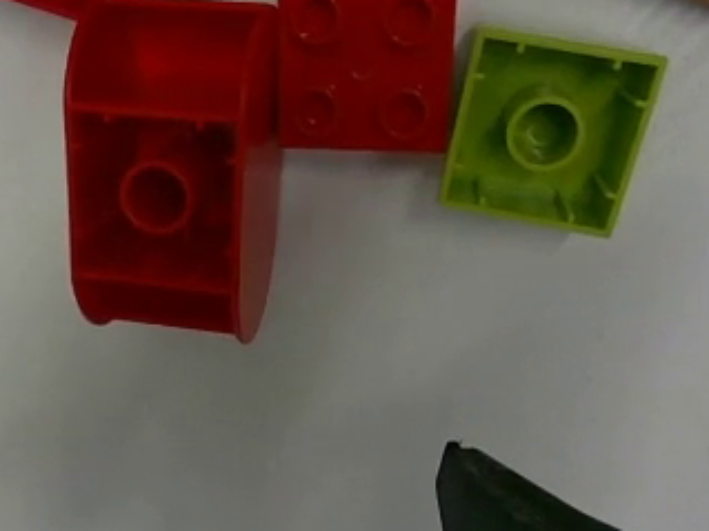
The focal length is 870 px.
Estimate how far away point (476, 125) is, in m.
0.158
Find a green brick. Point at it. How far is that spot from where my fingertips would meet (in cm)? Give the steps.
Where the fingertips would meet: pixel (208, 463), depth ≈ 14.9 cm
Green brick: pixel (554, 114), depth ≈ 15.5 cm
Forward = object depth - fingertip depth = 15.5 - 14.9 = 0.6 cm
Right of the fingertips ≈ 6.1 cm
Down from the fingertips ≈ -6.1 cm
Total distance = √(forward² + right² + down²) = √(0.6² + 6.1² + (-6.1)²) = 8.6 cm
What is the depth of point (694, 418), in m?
0.189
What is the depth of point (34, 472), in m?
0.234
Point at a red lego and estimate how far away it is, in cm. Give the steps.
Location: (365, 36)
Edges: (281, 61), (452, 61)
Size in the image = 452 - 281 = 171 px
True size ≈ 3.1 cm
Depth = focal length · true size / size in the image = 870 · 3.1 / 171 = 15.8 cm
